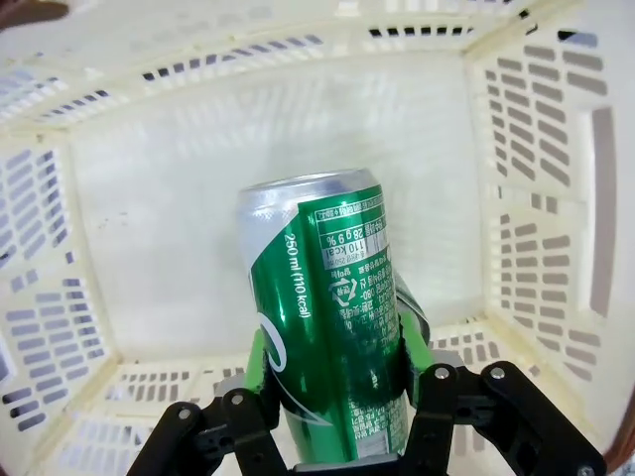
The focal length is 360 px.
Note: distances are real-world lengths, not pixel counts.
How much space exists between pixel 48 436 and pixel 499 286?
0.384m

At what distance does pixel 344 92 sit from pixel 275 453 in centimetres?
25.2

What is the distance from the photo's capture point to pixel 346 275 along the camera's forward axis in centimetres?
10.7

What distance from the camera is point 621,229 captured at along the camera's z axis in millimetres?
127

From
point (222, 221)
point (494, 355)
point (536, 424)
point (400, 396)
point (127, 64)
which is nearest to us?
point (536, 424)

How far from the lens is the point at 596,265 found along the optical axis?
15.1cm

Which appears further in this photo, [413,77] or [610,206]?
[413,77]

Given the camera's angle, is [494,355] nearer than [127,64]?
No

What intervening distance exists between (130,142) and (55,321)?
164 millimetres

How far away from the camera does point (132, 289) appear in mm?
299

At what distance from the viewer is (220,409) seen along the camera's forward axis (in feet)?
0.338

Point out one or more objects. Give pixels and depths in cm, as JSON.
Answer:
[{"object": "green can", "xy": [327, 316], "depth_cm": 10.8}]

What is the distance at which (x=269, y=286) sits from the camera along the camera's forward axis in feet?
0.362

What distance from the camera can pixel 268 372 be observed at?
0.121m

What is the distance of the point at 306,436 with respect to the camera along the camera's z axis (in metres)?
0.120

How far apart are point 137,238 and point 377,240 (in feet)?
0.829

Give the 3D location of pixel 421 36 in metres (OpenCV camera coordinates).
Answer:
(0.067, -0.150, 0.209)

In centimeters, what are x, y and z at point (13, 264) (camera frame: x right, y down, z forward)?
(-22.8, 0.7, 19.2)
